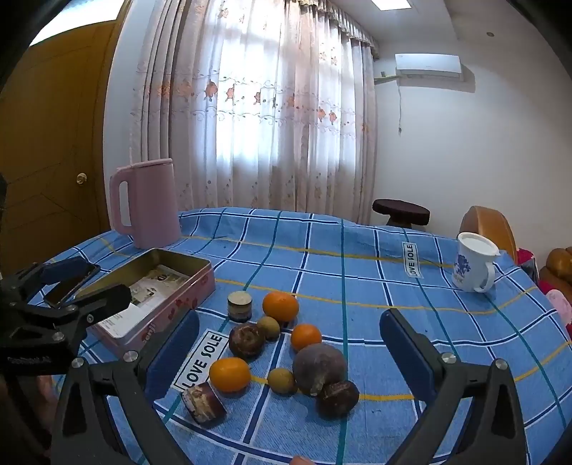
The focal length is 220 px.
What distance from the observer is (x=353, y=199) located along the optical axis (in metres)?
2.18

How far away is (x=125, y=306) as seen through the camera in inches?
4.30

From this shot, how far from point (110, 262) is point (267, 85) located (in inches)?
54.94

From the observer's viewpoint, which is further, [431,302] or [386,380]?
[431,302]

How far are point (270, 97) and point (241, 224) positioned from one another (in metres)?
1.17

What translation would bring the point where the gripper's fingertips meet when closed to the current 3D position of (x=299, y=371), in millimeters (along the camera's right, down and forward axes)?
(9, 74, 42)

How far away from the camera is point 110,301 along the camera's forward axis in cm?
9.7

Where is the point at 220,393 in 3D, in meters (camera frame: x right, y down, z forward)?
(-0.066, 0.142, 0.170)

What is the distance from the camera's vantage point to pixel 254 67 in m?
1.06

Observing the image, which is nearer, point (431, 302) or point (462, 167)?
point (431, 302)

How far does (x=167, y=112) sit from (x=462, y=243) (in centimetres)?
125.5

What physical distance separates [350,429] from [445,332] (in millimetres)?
196

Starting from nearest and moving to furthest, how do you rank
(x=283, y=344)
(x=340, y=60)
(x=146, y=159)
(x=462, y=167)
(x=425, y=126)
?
(x=283, y=344) → (x=146, y=159) → (x=340, y=60) → (x=462, y=167) → (x=425, y=126)

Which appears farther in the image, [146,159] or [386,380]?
[146,159]

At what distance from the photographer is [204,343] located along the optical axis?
22.8 centimetres

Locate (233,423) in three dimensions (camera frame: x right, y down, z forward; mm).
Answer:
(-47, 154, 140)

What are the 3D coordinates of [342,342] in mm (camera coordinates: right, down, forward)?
(65, 116, 241)

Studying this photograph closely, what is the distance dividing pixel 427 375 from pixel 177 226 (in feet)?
1.91

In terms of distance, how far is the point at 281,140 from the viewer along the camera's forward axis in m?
1.40

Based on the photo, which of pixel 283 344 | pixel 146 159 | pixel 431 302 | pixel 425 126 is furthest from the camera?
pixel 425 126

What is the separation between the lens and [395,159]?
217.9cm

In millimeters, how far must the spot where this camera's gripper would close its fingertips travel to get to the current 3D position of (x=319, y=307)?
186

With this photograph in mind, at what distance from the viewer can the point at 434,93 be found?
5.148 feet

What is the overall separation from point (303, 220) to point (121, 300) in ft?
1.45

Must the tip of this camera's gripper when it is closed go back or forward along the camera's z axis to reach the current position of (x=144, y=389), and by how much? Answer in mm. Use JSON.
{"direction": "back", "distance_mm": 78}

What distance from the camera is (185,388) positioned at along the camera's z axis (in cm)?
16.7

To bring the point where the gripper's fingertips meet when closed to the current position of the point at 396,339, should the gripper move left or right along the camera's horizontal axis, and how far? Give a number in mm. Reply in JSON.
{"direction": "right", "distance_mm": 49}
